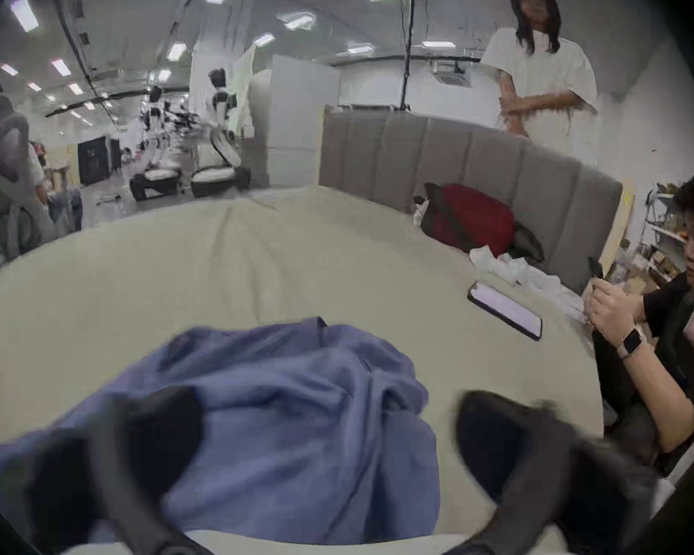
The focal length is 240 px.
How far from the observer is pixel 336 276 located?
390 millimetres

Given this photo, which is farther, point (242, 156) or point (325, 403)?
point (242, 156)

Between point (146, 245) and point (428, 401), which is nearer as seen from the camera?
point (428, 401)

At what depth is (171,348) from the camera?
182mm

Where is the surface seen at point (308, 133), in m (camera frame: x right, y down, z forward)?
(-0.467, -1.869, 2.681)

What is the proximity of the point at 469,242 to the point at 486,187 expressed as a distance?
19.0 cm

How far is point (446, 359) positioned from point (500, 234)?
421 mm

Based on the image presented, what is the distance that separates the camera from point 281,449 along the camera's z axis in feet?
0.462

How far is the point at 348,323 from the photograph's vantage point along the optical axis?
296 millimetres

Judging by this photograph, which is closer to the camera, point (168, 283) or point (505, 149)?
point (168, 283)

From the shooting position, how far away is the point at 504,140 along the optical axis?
0.503 meters

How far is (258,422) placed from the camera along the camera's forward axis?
0.499ft

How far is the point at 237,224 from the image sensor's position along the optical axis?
527 millimetres

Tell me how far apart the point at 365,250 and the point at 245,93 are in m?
3.403

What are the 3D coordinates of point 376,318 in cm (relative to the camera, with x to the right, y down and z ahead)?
(4.0, 5.5, 31.4)

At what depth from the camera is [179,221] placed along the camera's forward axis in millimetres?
512

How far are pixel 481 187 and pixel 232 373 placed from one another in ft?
2.390

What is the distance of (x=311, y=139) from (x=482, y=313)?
122.61 inches

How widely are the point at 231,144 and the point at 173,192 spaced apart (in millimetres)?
1114

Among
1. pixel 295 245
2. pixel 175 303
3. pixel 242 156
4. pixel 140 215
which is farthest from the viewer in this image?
pixel 242 156

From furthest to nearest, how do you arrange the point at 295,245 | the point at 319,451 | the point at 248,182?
the point at 248,182 → the point at 295,245 → the point at 319,451

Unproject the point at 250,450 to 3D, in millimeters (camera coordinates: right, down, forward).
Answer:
(-68, 127, 133)

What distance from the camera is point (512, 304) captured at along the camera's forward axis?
1.270 ft
